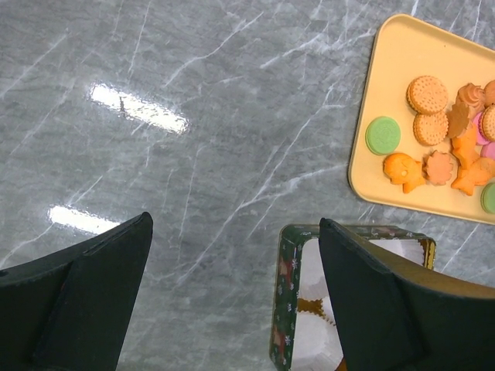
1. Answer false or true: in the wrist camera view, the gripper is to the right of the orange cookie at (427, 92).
False
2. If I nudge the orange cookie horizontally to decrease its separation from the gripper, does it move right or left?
Left
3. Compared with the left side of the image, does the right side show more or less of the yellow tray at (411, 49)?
More
